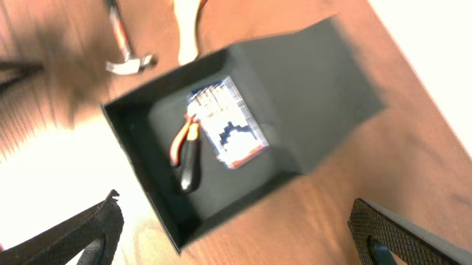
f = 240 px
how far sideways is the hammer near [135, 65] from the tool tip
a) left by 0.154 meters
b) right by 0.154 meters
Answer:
a
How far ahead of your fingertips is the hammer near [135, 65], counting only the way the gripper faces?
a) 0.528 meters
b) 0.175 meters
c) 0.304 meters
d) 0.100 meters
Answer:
c
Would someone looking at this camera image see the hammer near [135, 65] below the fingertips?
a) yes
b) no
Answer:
b
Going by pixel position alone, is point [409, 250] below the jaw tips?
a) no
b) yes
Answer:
b
